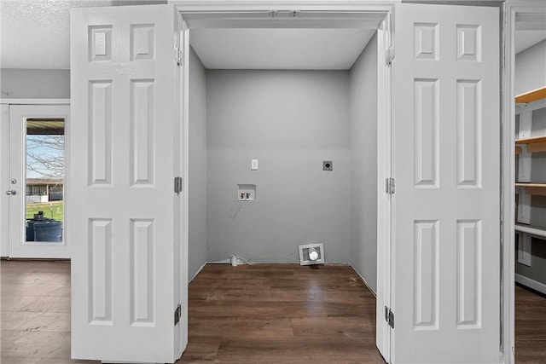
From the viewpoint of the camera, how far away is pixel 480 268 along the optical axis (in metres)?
1.75

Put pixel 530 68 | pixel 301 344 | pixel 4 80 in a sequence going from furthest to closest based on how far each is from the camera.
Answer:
pixel 4 80 > pixel 530 68 > pixel 301 344

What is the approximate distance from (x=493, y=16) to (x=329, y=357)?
219 cm

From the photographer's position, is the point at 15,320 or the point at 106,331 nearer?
the point at 106,331

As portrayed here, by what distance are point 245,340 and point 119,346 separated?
0.78 metres

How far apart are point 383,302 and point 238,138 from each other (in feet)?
9.18

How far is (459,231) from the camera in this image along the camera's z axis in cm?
175

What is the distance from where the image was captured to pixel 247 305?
8.95 ft

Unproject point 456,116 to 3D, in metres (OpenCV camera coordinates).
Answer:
(1.03, -0.37, 1.74)

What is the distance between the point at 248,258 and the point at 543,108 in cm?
363

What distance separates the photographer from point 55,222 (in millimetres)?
4270

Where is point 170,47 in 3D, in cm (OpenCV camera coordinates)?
(-58, -76, 174)

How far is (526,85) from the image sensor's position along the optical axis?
130 inches

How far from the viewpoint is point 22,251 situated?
4.22m

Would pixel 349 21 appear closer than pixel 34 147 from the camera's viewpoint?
Yes

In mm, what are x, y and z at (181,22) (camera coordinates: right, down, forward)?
(-542, -942, 1834)

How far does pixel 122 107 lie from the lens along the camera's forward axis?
5.75ft

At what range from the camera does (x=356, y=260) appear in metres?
3.79

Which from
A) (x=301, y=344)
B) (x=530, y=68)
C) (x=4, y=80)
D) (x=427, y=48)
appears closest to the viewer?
(x=427, y=48)

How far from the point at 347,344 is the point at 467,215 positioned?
3.66ft

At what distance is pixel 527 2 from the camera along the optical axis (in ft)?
5.82

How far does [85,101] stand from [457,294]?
93.6 inches

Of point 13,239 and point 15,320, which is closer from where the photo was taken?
point 15,320
